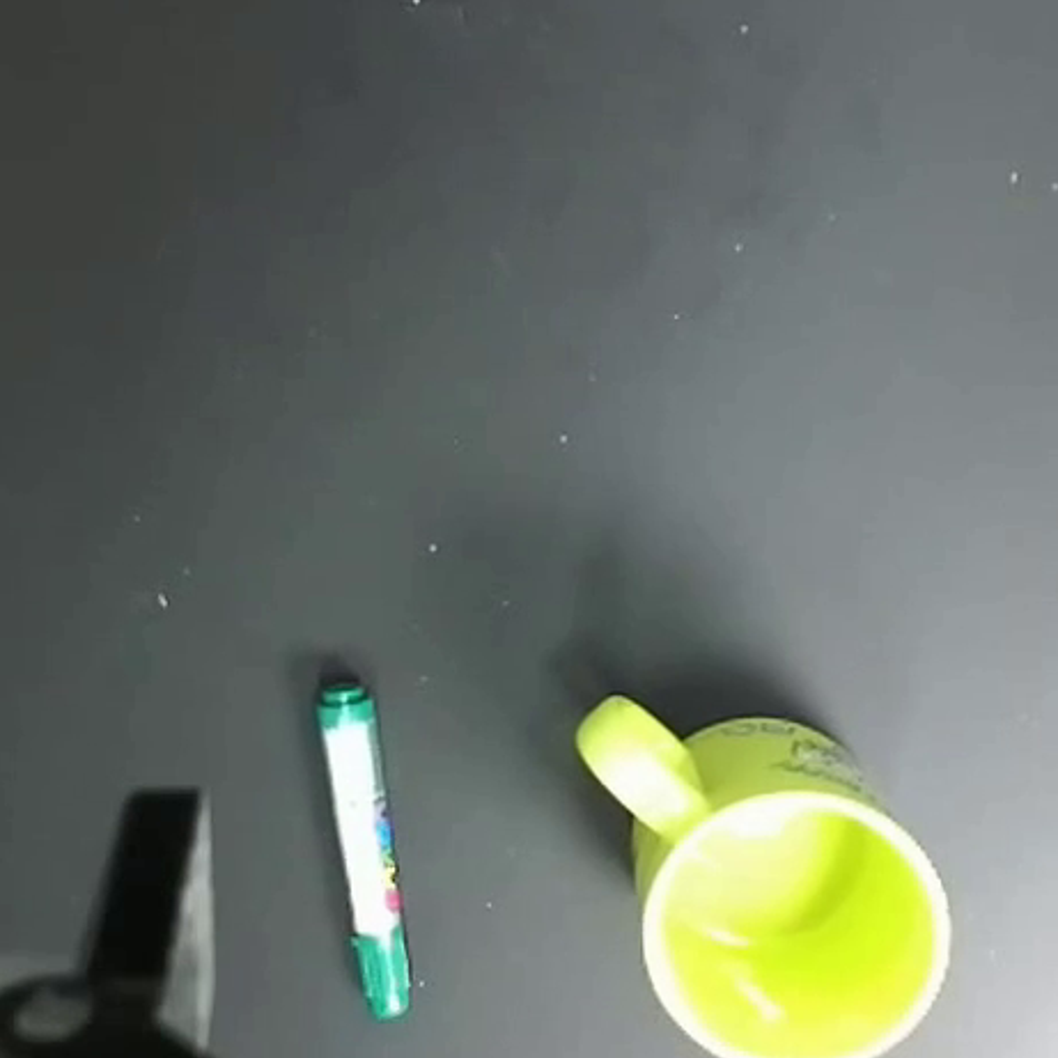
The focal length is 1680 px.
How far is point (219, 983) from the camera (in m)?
0.610
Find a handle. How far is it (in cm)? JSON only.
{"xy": [643, 767], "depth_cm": 49.1}
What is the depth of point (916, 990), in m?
0.483
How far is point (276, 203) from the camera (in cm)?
54.6
